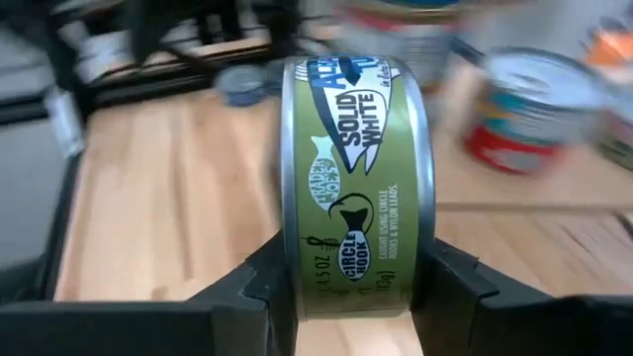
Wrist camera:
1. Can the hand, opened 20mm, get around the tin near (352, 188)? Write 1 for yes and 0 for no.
0
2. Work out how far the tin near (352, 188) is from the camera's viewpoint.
The depth is 7.7cm.
